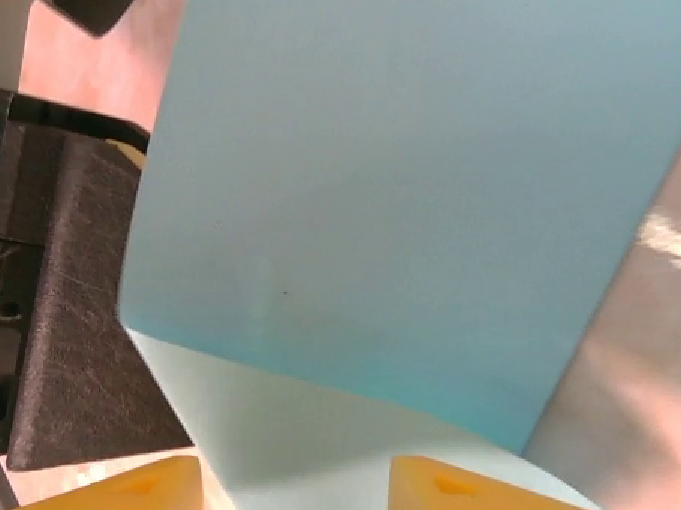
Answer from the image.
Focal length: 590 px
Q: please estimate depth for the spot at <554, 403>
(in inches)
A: It's roughly 5.2 inches from the lens.
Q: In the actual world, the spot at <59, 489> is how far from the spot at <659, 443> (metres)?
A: About 0.257 metres.
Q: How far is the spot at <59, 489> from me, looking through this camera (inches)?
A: I'd estimate 10.5 inches.
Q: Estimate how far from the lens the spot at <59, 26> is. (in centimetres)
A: Close to 28.0 centimetres.
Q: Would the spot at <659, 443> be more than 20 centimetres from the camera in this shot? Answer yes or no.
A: No
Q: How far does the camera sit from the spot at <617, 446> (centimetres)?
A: I'd say 12.3 centimetres.
